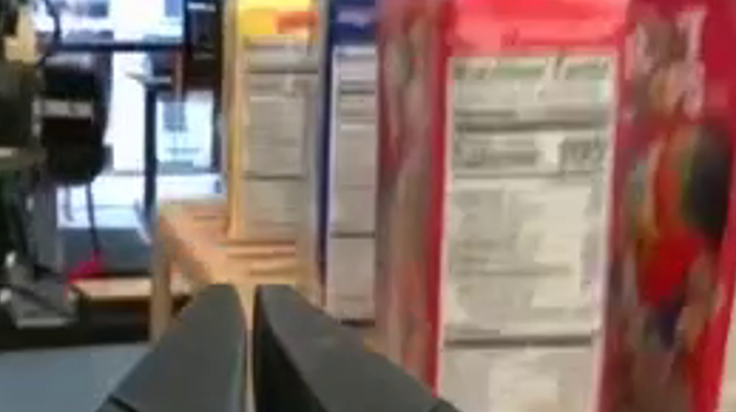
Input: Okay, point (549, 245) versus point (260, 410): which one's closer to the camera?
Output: point (260, 410)
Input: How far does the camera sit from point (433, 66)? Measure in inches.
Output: 8.2 in
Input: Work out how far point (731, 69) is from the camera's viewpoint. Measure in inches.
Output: 9.4 in
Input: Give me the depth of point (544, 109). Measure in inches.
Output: 8.4 in
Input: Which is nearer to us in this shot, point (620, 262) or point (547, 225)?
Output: point (547, 225)
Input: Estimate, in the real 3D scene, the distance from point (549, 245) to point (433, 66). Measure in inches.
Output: 1.9 in
